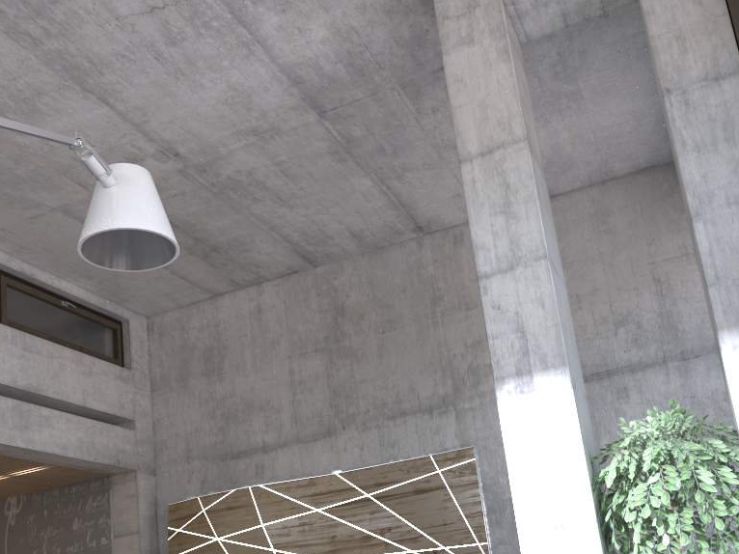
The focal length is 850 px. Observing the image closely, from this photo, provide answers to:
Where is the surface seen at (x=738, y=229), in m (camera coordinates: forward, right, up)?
(4.27, 1.84, 0.23)

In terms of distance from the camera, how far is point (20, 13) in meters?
5.57

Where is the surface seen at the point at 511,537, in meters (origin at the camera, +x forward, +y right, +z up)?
(7.49, 1.31, -2.37)

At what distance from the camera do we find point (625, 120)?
7383 mm

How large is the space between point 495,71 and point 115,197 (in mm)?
2391

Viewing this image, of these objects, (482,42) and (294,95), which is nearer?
(482,42)

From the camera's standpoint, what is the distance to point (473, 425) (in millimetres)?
8003

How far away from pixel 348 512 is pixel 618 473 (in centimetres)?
439

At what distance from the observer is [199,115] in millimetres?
6672

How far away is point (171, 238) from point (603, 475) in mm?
2412

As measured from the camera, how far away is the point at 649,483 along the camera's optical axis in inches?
155

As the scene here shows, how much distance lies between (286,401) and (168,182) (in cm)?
267

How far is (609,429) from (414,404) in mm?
1920

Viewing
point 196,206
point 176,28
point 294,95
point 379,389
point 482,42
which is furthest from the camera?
point 379,389

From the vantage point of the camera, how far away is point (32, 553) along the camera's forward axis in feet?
30.2

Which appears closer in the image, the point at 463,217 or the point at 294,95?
the point at 294,95

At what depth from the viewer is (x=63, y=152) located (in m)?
6.90

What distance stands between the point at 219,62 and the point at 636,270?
4.14 m

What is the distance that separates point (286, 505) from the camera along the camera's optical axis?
830 cm

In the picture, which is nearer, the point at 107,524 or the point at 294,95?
the point at 294,95

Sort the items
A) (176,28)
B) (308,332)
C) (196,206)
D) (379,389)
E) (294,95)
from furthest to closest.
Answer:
(308,332) > (379,389) > (196,206) > (294,95) > (176,28)

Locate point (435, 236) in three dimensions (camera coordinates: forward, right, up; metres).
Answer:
(8.86, 0.68, 0.40)

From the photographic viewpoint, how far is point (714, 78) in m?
4.59
